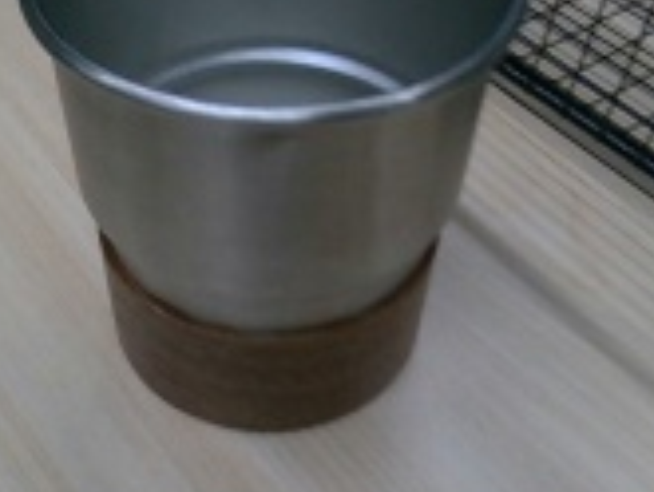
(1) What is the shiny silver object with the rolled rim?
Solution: A metal cup
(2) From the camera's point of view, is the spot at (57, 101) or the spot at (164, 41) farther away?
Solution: The spot at (57, 101).
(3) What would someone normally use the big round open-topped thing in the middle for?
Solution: Holding drinks
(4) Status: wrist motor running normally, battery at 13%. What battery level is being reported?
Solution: 13%
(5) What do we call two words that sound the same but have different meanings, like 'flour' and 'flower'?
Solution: Words like that are called homophones.
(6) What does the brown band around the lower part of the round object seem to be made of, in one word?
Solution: Wood
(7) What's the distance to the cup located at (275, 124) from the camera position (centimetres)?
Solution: About 11.4 cm.
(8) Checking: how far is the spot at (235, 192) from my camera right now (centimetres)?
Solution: About 12.5 cm.
